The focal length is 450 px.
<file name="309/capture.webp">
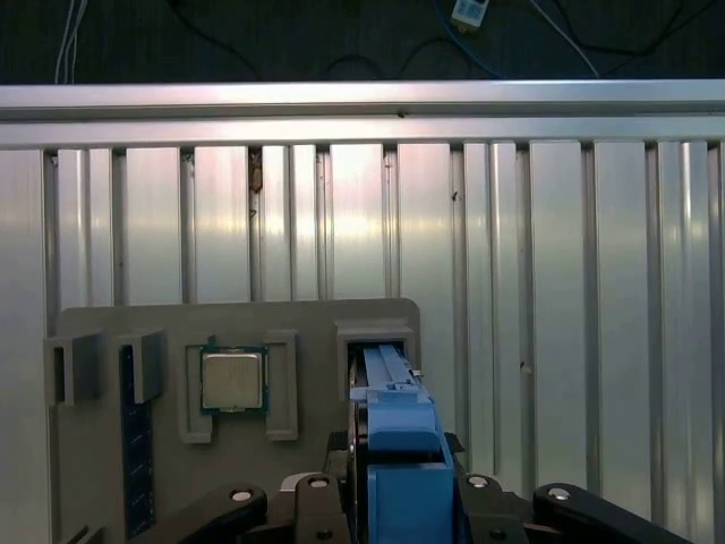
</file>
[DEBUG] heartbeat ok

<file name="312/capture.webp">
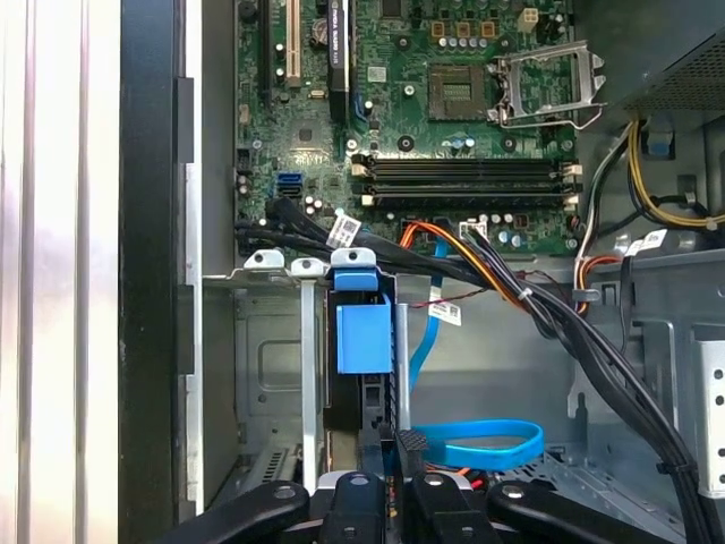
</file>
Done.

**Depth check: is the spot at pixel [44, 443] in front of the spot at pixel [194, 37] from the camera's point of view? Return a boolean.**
False

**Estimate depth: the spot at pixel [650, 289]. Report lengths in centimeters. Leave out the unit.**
25.1

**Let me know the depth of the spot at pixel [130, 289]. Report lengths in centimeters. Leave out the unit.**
15.3

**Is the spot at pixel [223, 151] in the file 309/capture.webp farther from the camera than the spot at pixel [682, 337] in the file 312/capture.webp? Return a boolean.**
True

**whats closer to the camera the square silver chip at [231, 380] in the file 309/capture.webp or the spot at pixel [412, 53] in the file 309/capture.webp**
square silver chip at [231, 380] in the file 309/capture.webp

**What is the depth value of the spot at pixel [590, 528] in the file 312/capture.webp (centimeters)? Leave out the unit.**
9.6

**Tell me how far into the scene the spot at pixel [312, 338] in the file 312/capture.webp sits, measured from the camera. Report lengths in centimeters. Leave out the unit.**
17.5

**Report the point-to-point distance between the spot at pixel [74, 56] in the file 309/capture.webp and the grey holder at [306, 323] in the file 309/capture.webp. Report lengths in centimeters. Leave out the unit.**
122.5

